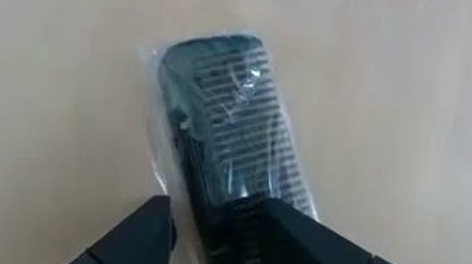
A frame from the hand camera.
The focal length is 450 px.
<question>Calculate the end-effector-frame translation, excluding approach, that aligns the gripper with the plastic-wrapped black comb at [226, 147]. Reply in plain English.</question>
<answer>Translate 2 millimetres right and 18 millimetres up.</answer>
<question>Give me the depth of the plastic-wrapped black comb at [226, 147]. Reply in plain English.</question>
<answer>Looks like 103 millimetres.</answer>
